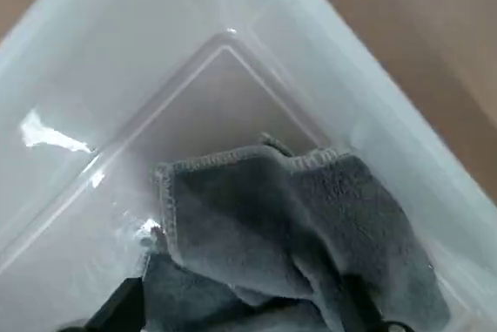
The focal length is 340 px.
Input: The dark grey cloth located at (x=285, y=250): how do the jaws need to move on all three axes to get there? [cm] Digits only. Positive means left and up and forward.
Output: [-1.8, 1.4, -0.2]
